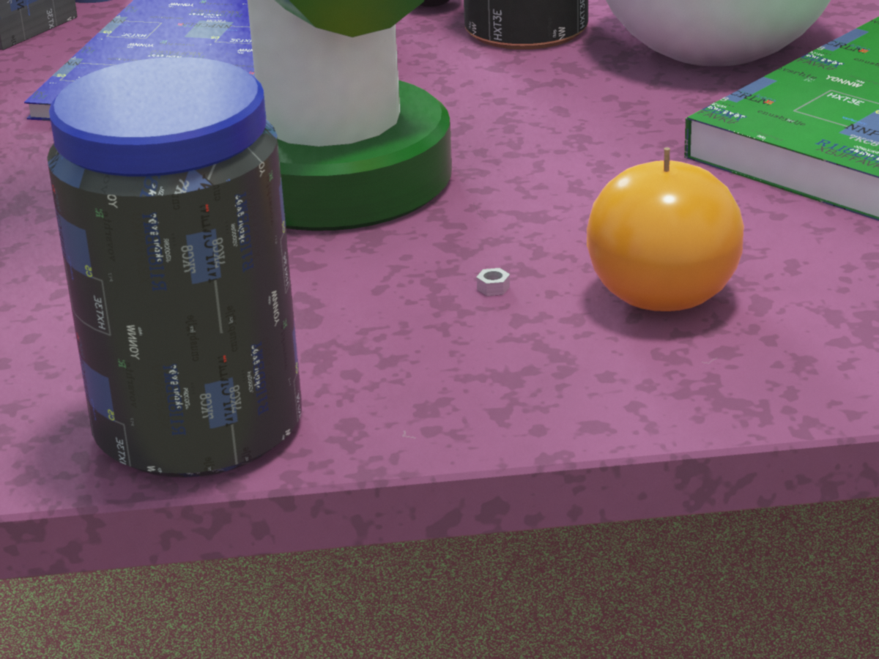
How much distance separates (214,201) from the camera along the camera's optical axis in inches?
25.03

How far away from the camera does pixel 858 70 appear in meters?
0.954

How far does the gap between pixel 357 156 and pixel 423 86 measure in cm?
17.3

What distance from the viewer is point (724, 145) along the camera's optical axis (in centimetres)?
90.4

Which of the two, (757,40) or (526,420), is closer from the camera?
(526,420)

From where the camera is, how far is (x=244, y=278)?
65.7 centimetres

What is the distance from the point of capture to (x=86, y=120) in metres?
0.636

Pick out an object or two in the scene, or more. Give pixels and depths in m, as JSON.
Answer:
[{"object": "jar", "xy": [176, 263], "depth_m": 0.641}]

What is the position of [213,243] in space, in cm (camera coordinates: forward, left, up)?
(64.3, 8.0, 3.0)

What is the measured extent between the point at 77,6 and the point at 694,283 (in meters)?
0.552

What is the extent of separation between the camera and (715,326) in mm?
776

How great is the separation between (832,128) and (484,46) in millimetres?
250

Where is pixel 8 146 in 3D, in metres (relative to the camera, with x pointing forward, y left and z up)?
(0.969, 0.230, 0.098)

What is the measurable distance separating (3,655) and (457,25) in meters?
0.988

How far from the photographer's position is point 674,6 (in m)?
0.976

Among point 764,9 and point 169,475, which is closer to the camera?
point 169,475

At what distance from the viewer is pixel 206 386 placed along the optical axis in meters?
0.669

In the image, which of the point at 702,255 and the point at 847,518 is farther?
the point at 847,518
